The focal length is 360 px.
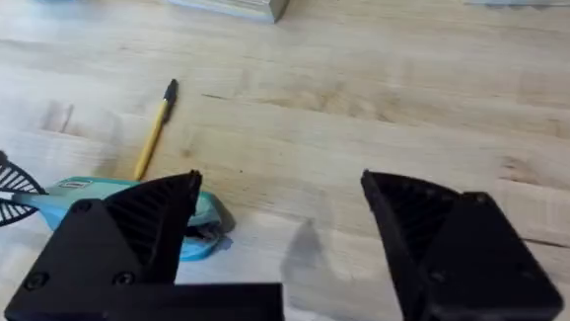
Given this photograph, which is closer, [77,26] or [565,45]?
[565,45]

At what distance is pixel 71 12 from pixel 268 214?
479mm

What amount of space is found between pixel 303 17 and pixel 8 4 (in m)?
0.528

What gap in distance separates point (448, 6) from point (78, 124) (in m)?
0.530

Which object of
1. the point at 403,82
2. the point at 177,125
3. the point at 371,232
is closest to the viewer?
the point at 371,232

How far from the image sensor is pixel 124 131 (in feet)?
1.625

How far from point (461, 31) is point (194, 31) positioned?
360mm

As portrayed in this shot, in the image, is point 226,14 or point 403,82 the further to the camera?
point 226,14

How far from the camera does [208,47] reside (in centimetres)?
51.0

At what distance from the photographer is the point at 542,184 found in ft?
1.256

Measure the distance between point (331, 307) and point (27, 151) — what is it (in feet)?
1.559

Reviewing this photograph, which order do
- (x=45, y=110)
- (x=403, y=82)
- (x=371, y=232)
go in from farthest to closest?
(x=45, y=110) → (x=403, y=82) → (x=371, y=232)

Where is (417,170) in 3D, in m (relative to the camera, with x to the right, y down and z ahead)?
(0.149, 0.011, 0.408)

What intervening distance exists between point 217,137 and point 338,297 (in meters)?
0.240

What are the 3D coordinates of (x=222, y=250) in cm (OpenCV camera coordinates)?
(-7.4, 10.5, 42.4)

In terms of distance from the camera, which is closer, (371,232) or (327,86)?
(371,232)

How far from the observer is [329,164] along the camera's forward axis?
42.9cm

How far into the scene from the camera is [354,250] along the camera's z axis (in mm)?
397

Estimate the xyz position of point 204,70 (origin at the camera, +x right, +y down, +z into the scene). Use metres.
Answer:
(-0.113, -0.126, 0.499)

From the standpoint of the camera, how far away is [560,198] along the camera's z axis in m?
0.376

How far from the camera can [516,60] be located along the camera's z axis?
425 mm

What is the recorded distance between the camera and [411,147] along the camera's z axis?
16.40 inches

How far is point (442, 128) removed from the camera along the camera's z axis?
41.7 cm
